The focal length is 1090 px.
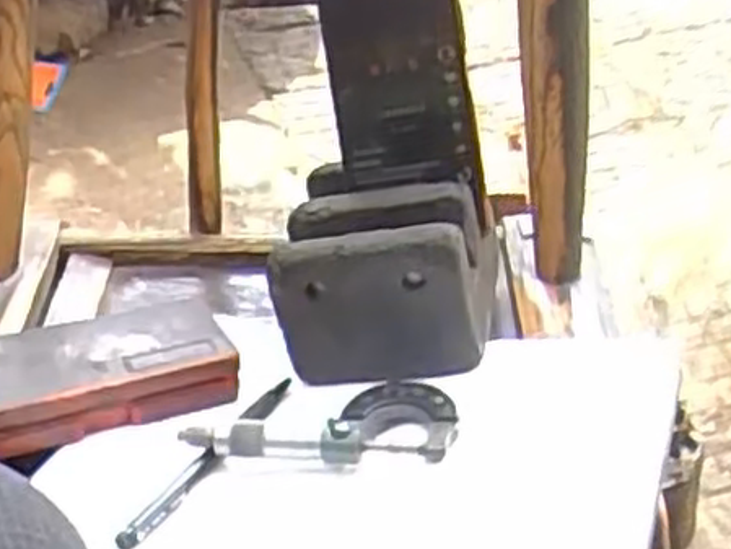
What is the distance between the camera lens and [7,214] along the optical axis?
2.066ft

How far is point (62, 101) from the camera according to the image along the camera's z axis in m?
1.596

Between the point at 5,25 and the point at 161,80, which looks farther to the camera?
the point at 161,80

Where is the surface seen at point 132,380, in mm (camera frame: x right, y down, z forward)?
(-117, 53, 545)

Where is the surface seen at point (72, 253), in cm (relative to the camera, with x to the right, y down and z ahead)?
(-18.5, -1.3, 68.3)

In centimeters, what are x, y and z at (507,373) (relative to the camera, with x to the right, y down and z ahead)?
(7.3, 5.1, 56.7)

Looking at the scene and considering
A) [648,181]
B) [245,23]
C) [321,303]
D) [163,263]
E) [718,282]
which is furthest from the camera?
[245,23]

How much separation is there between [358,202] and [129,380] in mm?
153

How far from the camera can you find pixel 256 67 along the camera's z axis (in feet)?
5.192

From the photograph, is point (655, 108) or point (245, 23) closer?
point (655, 108)

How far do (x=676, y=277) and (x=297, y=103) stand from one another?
591 millimetres

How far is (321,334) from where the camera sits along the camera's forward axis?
0.570 meters

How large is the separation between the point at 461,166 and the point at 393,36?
8.0cm

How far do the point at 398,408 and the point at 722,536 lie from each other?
46.8 cm

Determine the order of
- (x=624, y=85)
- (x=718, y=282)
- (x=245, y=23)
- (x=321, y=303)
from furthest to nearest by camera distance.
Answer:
(x=245, y=23) → (x=624, y=85) → (x=718, y=282) → (x=321, y=303)

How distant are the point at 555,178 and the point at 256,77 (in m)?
1.003

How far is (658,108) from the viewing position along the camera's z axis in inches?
57.55

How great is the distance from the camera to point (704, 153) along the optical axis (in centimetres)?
138.5

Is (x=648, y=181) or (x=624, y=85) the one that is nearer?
(x=648, y=181)

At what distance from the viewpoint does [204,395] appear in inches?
22.23

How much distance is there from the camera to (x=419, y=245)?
53.8 cm

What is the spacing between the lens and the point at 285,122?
4.788 ft

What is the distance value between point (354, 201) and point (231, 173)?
2.611 feet
